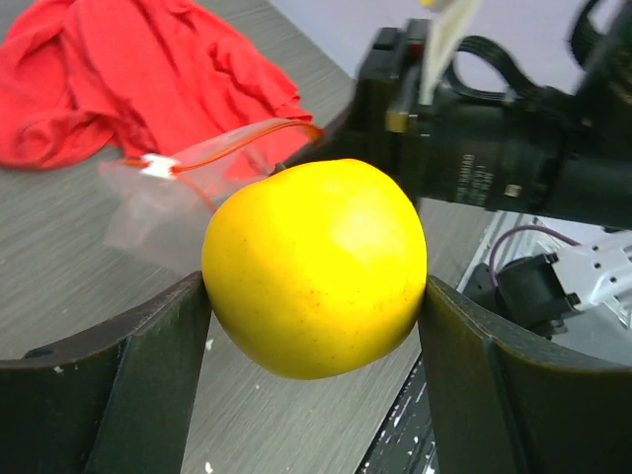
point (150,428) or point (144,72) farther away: point (144,72)
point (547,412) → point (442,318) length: 50 millimetres
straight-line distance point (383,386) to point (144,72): 461 millimetres
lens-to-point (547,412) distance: 61 millimetres
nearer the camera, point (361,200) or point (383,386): point (361,200)
